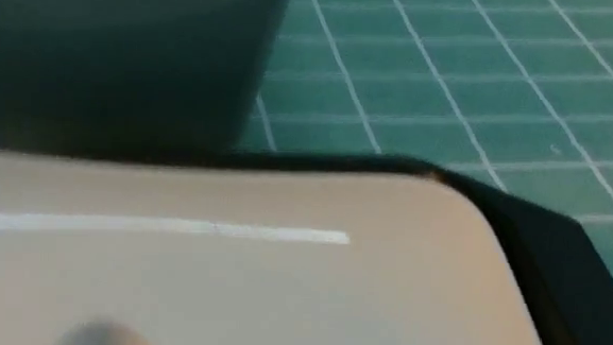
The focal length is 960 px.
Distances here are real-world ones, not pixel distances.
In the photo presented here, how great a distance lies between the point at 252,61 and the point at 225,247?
0.234 ft

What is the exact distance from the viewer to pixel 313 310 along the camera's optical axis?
355mm

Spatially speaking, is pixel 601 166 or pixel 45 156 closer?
pixel 45 156

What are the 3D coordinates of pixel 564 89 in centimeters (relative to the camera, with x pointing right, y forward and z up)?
(14.2, 55.2, 4.5)

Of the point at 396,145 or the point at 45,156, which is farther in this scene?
the point at 396,145

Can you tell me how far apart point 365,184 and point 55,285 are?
12.6 centimetres

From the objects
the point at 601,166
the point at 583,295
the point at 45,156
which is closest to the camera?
the point at 583,295

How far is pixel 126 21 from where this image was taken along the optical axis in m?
0.34

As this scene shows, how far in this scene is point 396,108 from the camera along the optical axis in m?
0.54

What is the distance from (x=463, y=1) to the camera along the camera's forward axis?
66.1 cm

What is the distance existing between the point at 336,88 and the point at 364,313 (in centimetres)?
22.3

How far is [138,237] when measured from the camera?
36.0 cm

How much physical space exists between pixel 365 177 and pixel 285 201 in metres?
0.03

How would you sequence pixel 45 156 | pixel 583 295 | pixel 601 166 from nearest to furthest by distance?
pixel 583 295
pixel 45 156
pixel 601 166

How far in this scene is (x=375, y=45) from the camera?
604mm

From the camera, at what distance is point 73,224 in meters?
0.36

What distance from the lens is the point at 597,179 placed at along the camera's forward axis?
0.47 meters

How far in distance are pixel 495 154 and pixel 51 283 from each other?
249mm

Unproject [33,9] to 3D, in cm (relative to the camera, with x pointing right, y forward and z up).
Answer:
(-9.1, 32.4, 5.5)

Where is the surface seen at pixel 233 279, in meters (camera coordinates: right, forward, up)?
(-0.027, 0.357, -0.040)

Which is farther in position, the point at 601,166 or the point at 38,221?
the point at 601,166

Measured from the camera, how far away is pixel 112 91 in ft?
1.20
